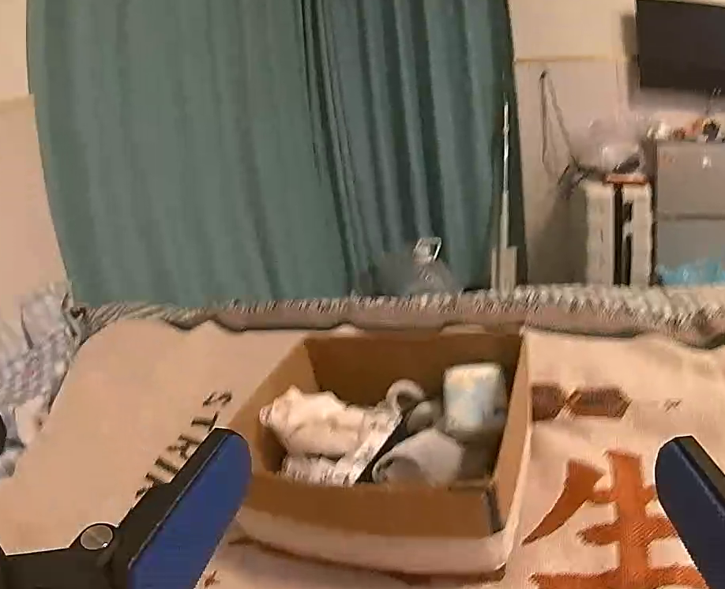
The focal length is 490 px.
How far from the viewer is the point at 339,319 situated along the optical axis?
2.290ft

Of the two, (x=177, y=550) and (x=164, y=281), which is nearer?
(x=177, y=550)

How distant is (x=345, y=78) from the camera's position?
217.6cm

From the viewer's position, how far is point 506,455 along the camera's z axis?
28.5 centimetres

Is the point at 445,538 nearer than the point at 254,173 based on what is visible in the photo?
Yes

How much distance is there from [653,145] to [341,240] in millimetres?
1528

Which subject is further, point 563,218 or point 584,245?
point 563,218

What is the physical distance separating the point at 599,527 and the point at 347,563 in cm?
19.6

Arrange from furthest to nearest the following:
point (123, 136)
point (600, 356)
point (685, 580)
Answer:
point (123, 136) → point (600, 356) → point (685, 580)

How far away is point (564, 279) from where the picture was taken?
7.007 ft

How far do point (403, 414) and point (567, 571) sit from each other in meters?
0.208

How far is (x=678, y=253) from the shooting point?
1560 millimetres

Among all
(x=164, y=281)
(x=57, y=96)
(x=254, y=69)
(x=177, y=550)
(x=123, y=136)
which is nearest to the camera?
(x=177, y=550)

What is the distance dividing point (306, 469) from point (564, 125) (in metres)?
1.992

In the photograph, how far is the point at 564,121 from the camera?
6.237 feet

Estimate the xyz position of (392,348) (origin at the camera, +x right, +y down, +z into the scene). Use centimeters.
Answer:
(2.7, 5.0, 45.0)

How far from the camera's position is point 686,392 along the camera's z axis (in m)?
0.402

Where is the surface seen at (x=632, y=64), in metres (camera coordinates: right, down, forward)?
(1.118, -1.011, 1.693)

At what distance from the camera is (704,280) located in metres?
1.296

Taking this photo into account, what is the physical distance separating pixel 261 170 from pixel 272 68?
44.4 cm

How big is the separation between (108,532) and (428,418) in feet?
1.179

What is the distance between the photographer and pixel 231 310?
2.610 feet

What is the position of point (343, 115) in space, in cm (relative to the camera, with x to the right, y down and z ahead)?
(-11.0, -85.1, 223.1)
